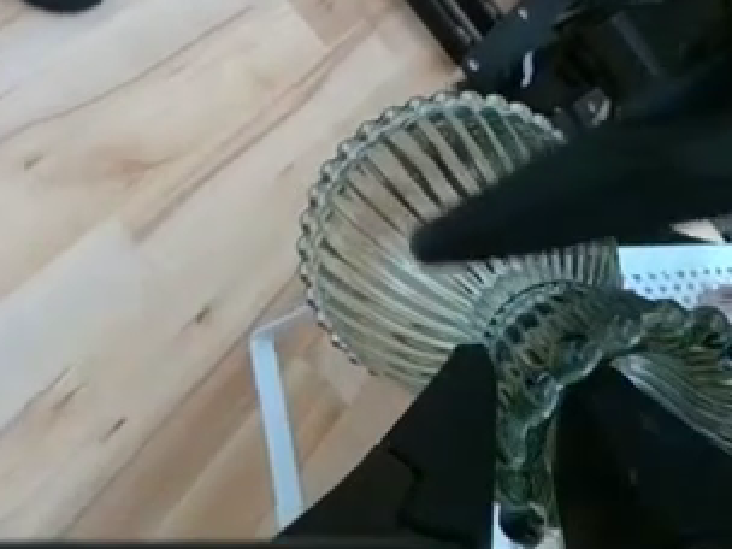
(1) What is the depth value of the point at (502, 148)? Reply in plain English.
Solution: From where the picture was taken, the point at (502, 148) is about 5.5 inches away.
(2) Am I right that the point at (304, 386) is closer to the camera than the point at (634, 499), or not? (yes/no)
Solution: no
(3) Compute the depth of the point at (709, 473) in camera coordinates. Reply in plain English.
Solution: In this image, the depth of the point at (709, 473) is roughly 2.6 inches.
(4) What's the distance from my viewpoint to the point at (538, 18)? Reply in plain English.
Solution: The point at (538, 18) lies at roughly 26.8 inches from the camera.
(5) is the point at (376, 434) further away than 40 inches from cam
(yes/no)
Solution: no
